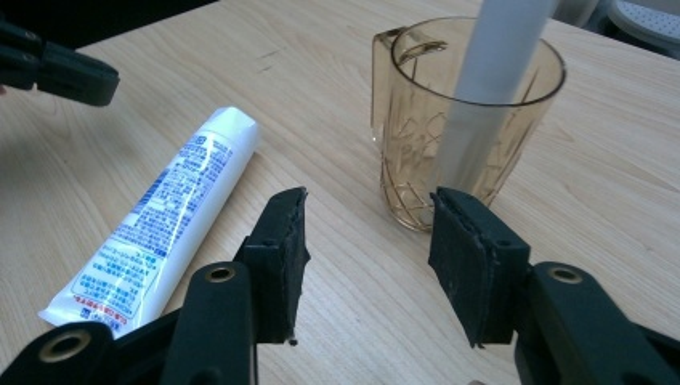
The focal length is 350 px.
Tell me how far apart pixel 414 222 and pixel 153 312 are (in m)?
0.152

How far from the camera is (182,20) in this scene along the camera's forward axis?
403 mm

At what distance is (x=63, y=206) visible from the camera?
232 mm

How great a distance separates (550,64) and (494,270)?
134 mm

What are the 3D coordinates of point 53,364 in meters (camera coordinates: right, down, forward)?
(-0.042, 0.025, 0.051)

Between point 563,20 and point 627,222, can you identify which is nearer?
point 627,222

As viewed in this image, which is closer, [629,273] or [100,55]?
[629,273]

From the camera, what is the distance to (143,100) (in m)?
0.305

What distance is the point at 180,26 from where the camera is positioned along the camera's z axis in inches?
15.42

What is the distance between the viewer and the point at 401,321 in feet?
0.598

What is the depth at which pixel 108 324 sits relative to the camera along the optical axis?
173 millimetres

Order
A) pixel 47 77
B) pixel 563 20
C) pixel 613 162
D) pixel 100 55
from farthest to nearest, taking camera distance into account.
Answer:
pixel 563 20, pixel 100 55, pixel 613 162, pixel 47 77

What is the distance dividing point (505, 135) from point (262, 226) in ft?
0.384

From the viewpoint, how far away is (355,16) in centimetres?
40.3

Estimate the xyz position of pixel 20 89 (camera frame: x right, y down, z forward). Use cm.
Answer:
(-18.7, -6.0, 20.3)

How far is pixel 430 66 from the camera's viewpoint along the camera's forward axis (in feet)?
0.662

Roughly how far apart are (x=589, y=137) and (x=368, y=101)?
0.177m
